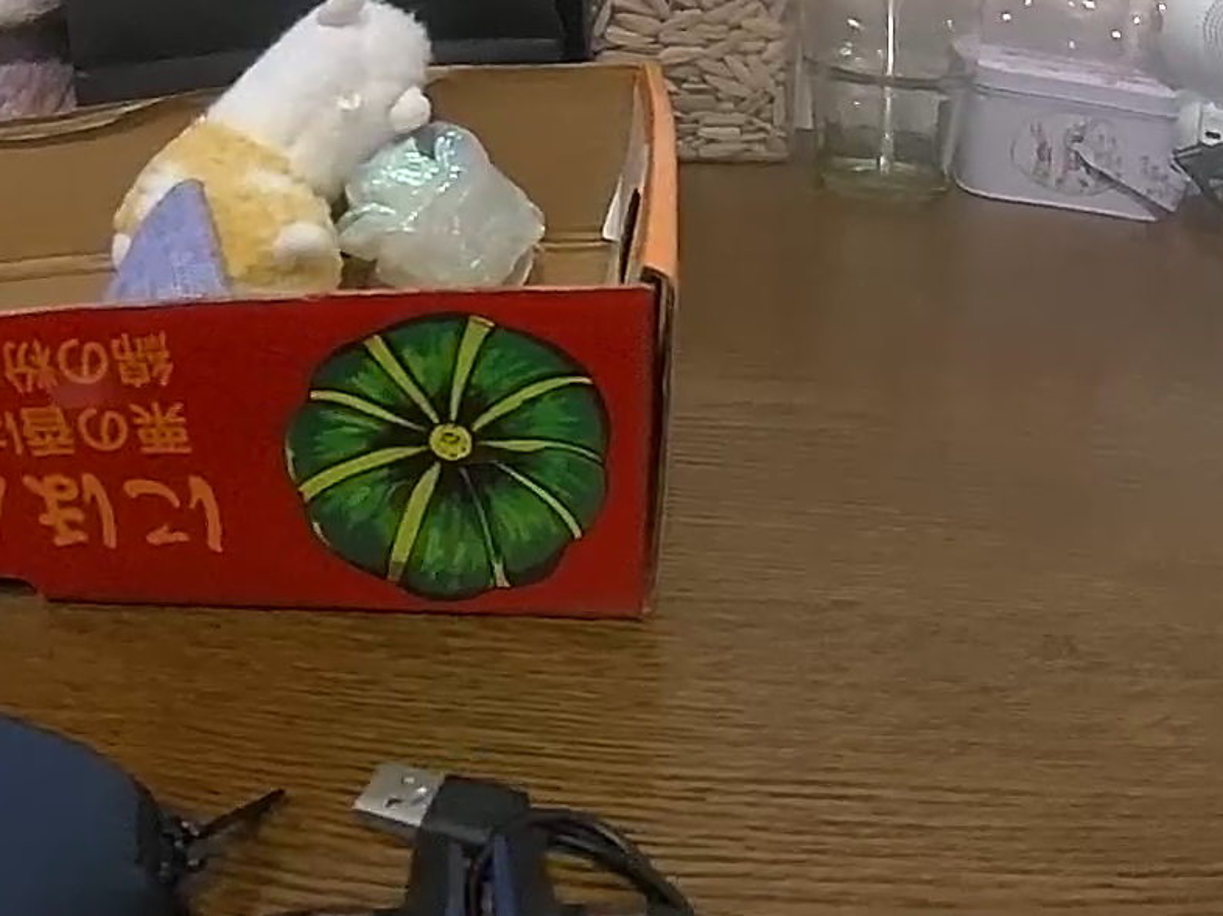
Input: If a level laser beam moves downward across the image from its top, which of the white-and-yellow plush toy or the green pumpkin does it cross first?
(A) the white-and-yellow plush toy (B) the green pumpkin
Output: A
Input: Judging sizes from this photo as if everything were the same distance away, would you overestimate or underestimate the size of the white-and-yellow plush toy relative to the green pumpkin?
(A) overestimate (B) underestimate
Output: B
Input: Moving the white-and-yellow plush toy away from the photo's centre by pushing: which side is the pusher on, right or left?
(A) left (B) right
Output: B
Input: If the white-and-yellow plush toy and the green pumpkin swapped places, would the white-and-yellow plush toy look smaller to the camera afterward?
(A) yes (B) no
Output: B
